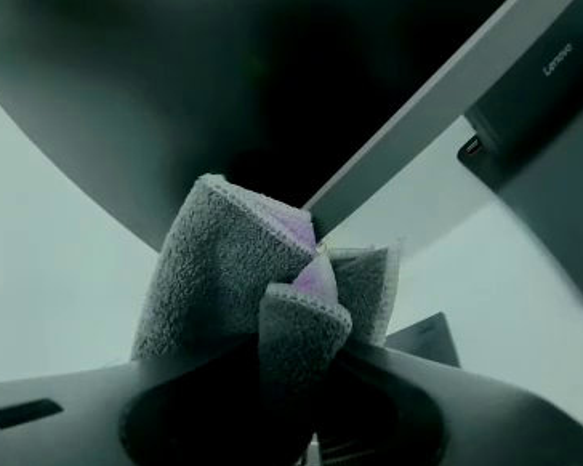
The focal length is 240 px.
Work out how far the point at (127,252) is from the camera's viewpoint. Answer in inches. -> About 29.8 in.
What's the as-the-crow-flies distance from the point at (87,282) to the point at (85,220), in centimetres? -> About 24.0 cm.
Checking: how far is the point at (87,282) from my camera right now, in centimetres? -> About 61.8 cm.
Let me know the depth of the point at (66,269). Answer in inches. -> About 23.3 in.
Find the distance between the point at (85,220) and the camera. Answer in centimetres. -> About 70.6 cm.
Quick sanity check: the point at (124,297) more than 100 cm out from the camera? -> No.
